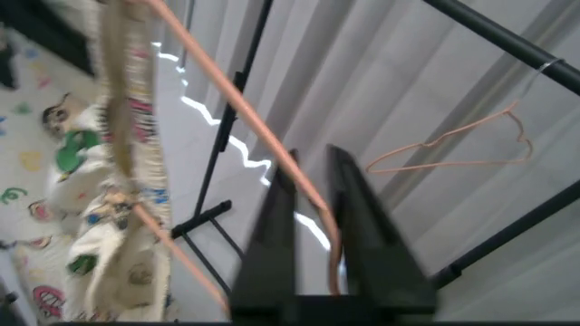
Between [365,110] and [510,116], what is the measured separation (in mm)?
449

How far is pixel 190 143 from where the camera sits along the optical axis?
1.56 meters

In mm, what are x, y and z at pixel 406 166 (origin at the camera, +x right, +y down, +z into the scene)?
(422, 12, 1045)

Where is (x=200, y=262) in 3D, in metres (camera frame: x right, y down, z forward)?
(-0.349, 0.396, 1.161)

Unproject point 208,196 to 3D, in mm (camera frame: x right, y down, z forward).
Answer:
(-376, 161, 1382)

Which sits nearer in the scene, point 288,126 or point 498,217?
point 498,217

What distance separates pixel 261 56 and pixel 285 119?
312 millimetres

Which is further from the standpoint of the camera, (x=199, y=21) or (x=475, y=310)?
(x=199, y=21)

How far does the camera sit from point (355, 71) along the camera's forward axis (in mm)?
1083

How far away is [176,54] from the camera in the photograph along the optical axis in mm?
1956

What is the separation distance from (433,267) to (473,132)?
51.3 cm

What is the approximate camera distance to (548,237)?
2.717ft

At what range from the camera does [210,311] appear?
3.446 feet

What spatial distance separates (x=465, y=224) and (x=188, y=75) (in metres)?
1.65

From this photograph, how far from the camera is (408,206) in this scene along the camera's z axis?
1080mm

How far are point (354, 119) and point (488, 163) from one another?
471mm

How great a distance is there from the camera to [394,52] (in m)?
0.97

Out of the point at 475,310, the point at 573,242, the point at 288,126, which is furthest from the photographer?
the point at 288,126

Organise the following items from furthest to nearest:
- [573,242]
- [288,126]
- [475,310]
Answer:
1. [288,126]
2. [475,310]
3. [573,242]

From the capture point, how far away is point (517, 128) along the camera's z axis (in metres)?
0.80

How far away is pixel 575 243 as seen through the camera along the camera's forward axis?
2.602ft

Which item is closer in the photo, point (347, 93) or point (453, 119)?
point (453, 119)

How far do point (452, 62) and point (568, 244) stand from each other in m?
0.60
